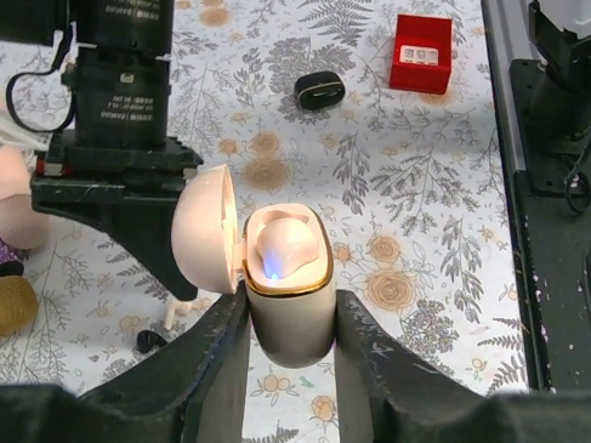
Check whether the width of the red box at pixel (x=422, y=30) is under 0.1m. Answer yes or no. Yes
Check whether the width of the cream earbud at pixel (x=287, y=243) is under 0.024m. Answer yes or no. Yes
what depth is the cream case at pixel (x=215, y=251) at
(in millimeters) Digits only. 122
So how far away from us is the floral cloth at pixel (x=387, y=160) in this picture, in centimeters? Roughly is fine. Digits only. 53
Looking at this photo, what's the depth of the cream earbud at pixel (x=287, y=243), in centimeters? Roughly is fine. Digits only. 13
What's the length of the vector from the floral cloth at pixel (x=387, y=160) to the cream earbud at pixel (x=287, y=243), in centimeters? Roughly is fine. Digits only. 42
